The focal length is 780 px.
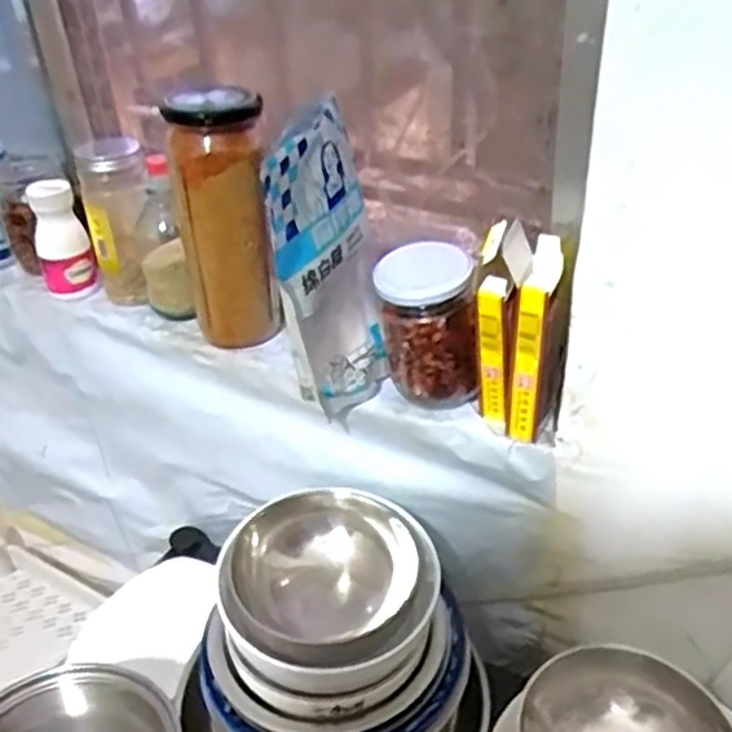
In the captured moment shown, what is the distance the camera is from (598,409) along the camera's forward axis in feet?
1.697

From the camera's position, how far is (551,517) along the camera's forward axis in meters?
0.596

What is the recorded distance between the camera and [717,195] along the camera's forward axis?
44.8 cm

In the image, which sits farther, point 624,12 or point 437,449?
point 437,449

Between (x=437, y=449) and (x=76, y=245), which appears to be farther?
(x=76, y=245)

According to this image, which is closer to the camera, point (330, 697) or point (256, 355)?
point (330, 697)

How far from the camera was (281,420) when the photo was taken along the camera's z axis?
669 mm

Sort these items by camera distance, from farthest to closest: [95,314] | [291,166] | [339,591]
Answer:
[95,314] > [339,591] > [291,166]

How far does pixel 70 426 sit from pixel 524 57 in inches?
27.15

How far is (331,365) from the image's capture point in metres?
0.561

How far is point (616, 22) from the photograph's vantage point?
0.387 meters

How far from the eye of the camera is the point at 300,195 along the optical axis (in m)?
0.500

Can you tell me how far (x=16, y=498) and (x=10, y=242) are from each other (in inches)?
14.31

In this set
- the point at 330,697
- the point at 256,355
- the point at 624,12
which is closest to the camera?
the point at 624,12

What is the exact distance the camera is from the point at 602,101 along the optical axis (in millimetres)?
410

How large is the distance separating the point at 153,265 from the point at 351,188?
0.256 meters

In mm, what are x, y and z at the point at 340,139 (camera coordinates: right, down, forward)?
(-17, -156, 537)

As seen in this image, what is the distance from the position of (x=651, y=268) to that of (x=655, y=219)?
3.0cm

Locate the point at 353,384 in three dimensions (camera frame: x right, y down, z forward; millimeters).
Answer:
(-9, 14, 589)

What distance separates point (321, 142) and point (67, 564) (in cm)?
76.4

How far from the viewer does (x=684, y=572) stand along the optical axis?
54.6 cm

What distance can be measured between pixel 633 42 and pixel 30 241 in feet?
1.913

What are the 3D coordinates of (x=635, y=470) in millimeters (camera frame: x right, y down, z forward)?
(184, 71, 533)
